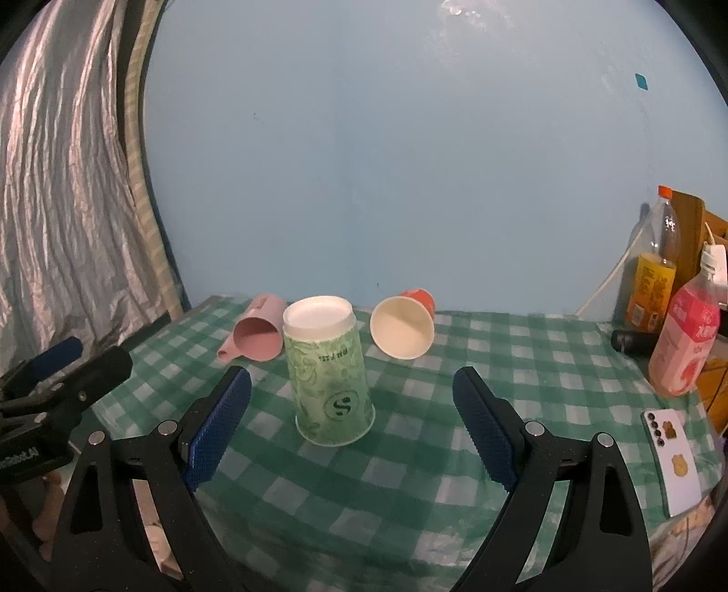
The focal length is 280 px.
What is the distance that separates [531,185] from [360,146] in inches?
10.96

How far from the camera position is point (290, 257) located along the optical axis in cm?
53.1

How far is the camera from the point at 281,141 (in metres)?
0.438

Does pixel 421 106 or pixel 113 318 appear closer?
pixel 421 106

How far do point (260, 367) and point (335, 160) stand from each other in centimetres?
34.5

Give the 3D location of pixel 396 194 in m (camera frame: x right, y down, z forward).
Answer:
(0.068, -0.163, 0.423)

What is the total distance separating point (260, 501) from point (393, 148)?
479 millimetres

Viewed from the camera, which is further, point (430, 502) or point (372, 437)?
point (372, 437)

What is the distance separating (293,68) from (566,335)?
65.7 centimetres

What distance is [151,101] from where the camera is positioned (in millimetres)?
470

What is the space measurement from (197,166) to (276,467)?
0.608 m

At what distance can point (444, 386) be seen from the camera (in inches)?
12.39

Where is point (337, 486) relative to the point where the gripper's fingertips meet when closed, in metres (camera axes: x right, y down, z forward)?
(-0.015, 0.129, 0.076)

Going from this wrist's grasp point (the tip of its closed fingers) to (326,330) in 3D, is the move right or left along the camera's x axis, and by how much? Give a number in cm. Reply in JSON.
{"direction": "left", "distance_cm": 2.2}

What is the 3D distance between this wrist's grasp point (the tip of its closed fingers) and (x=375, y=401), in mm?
195

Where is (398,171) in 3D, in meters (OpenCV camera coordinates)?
(0.070, -0.196, 0.406)

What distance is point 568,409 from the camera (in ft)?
0.777

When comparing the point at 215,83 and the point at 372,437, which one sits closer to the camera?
the point at 372,437

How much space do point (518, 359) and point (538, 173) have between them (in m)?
0.281

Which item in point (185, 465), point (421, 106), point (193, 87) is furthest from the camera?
point (193, 87)

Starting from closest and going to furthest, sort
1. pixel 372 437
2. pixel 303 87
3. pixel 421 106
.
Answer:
pixel 372 437 → pixel 421 106 → pixel 303 87

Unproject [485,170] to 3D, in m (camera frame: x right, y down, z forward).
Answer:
(0.200, -0.192, 0.362)

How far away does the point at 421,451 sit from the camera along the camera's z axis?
0.764 feet

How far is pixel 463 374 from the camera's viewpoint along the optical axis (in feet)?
0.333

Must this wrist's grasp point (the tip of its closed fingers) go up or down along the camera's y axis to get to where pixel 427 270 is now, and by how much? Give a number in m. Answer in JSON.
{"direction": "up", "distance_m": 0.081}

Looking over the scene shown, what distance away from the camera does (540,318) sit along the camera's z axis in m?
0.420

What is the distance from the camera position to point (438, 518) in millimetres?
165
